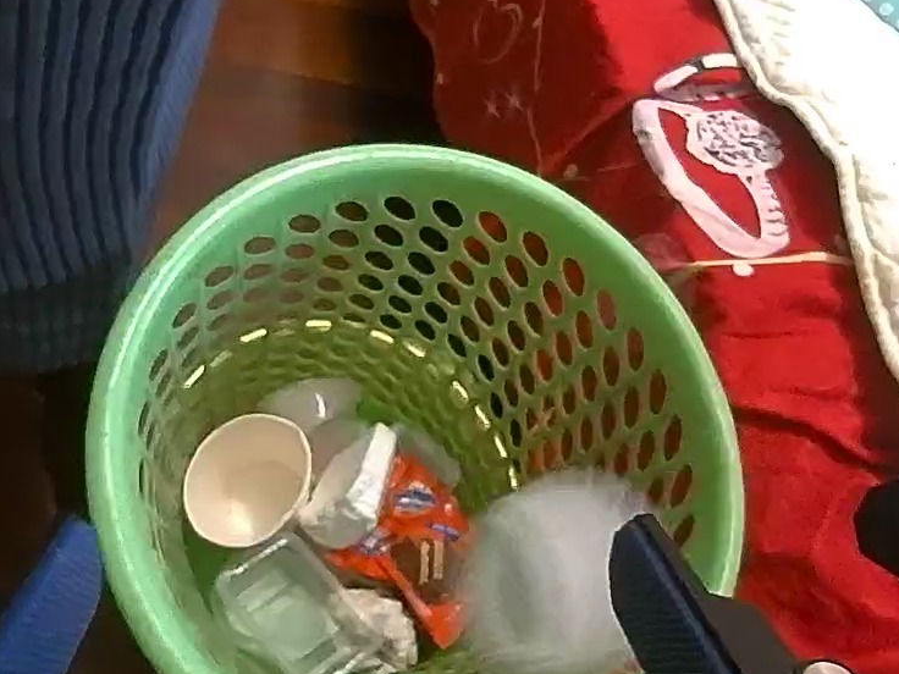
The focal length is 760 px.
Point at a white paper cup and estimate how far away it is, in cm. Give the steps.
Pixel: (244, 485)
Edges: (215, 544), (279, 416)
Apparent size = sqrt((279 - 215)^2 + (544 - 416)^2) = 143 px
Physical size ≈ 8.0 cm
Distance = focal length * physical size / apparent size = 760 * 8.0 / 143 = 42.5 cm
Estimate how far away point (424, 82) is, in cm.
105.3
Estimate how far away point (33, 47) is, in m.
0.162
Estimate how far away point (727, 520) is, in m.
0.286
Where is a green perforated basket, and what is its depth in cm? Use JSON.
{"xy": [489, 314], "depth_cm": 41.2}
